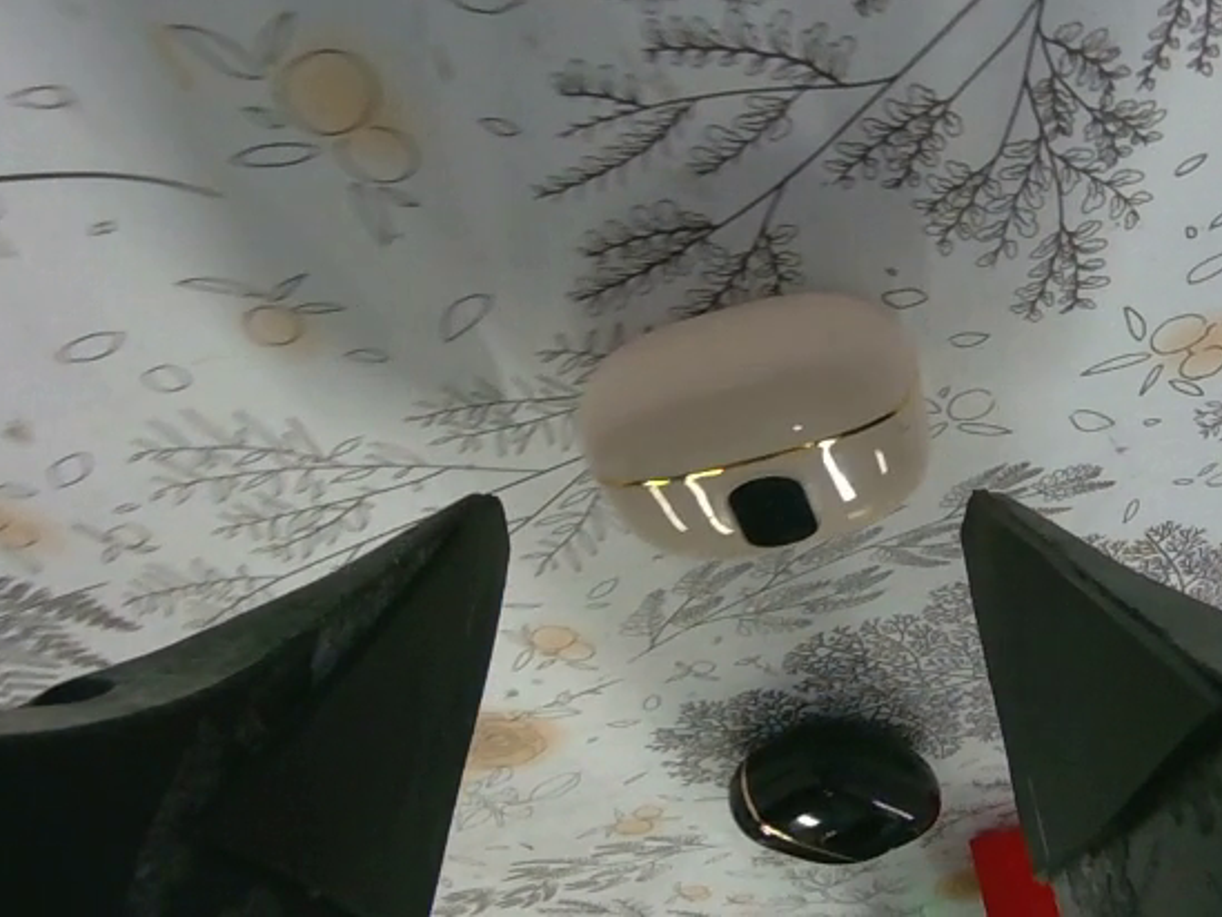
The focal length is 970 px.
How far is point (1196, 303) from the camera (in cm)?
15.9
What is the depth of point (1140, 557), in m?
0.21
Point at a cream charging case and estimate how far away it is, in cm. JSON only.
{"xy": [753, 410], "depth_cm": 13.8}
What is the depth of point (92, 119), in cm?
12.3
